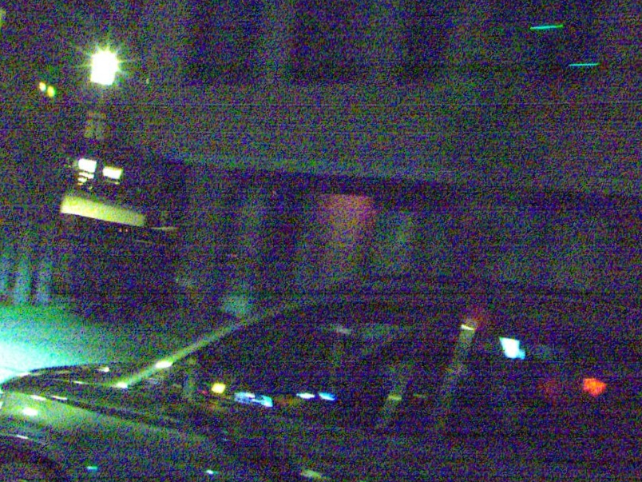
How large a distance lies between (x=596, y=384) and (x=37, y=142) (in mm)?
14442

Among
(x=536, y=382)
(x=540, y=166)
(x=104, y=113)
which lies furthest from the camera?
(x=104, y=113)

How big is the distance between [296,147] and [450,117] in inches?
211

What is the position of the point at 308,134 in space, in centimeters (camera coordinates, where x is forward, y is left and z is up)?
(1498, 22, 191)

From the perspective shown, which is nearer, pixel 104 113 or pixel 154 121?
pixel 154 121

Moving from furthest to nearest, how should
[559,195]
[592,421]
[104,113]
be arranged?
1. [104,113]
2. [559,195]
3. [592,421]

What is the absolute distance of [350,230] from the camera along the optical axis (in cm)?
1687

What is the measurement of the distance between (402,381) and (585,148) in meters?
9.66

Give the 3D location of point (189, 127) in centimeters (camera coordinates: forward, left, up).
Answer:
(1677, 273, 228)

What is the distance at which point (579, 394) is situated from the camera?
3020mm

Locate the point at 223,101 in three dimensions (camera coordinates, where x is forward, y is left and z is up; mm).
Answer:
(16314, 1974, 2721)

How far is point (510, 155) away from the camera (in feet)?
32.7

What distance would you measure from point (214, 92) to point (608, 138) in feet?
26.8

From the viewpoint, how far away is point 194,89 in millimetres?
16890

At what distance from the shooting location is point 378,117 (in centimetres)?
1410

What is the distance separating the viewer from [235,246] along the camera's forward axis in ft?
61.2

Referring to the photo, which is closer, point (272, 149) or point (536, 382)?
point (536, 382)

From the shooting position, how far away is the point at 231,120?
16138 mm

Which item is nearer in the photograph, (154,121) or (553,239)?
(553,239)

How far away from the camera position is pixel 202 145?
16.5 metres

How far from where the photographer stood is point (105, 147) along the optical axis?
149 feet

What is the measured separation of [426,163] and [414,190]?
210 cm

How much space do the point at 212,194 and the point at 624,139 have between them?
996 centimetres
